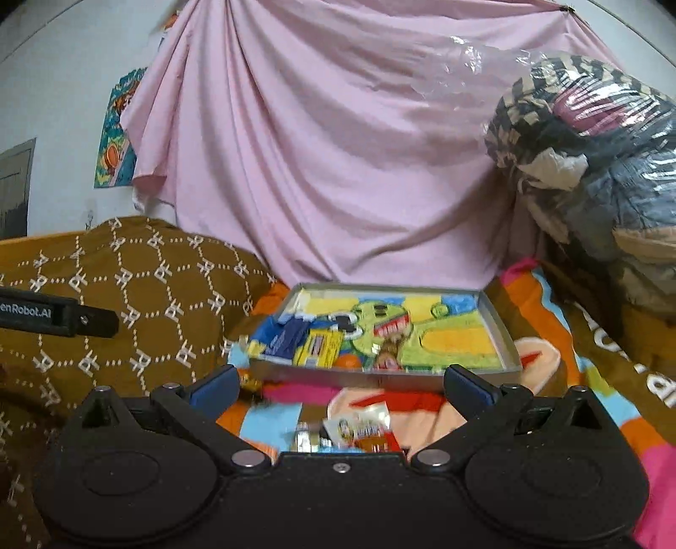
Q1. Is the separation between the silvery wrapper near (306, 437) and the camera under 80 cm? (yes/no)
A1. Yes.

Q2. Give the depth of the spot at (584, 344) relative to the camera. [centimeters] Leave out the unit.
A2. 37.4

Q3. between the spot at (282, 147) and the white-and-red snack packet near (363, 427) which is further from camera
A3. spot at (282, 147)

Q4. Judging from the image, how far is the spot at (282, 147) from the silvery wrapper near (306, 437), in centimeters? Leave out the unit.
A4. 55.7

